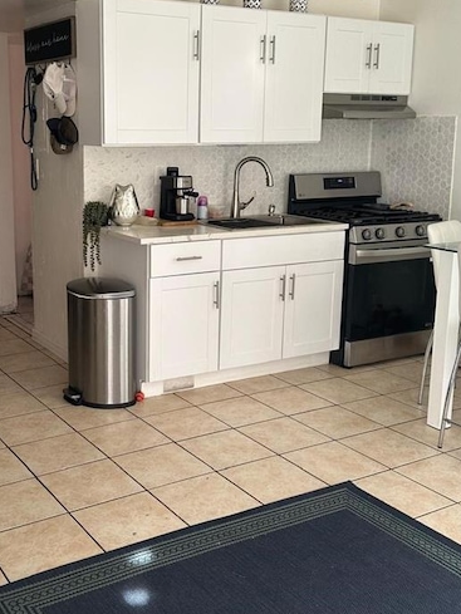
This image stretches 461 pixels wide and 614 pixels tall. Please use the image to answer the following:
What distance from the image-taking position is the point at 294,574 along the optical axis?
264 cm

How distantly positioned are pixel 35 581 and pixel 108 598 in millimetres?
260

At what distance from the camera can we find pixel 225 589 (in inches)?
99.2

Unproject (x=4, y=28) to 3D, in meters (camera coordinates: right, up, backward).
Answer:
(-1.61, 1.99, -5.07)

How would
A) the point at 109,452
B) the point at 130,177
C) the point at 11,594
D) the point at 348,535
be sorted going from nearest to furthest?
the point at 11,594 < the point at 348,535 < the point at 109,452 < the point at 130,177

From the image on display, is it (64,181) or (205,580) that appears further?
(64,181)

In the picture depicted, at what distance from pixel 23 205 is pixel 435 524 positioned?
14.8 ft

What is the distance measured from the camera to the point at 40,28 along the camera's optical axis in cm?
434

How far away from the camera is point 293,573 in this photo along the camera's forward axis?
8.68 ft

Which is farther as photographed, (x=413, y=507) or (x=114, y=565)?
(x=413, y=507)

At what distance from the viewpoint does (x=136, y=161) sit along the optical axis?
4.40m

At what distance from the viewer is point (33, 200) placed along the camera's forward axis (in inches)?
195

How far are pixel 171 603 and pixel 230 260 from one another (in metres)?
2.14

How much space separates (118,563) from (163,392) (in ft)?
5.54

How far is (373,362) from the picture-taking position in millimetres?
4900

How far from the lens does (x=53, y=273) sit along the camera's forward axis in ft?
15.6

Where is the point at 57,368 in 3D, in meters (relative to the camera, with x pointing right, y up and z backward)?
(-1.09, -0.38, -4.61)

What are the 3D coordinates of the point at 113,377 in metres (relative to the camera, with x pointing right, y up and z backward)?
(-0.63, -0.37, -3.97)

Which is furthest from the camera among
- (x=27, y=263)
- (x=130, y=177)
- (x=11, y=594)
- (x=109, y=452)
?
(x=27, y=263)

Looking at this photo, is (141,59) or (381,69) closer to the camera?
(141,59)

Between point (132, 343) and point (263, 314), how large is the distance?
83cm

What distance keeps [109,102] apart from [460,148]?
2.40m

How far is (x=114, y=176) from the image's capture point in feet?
14.3
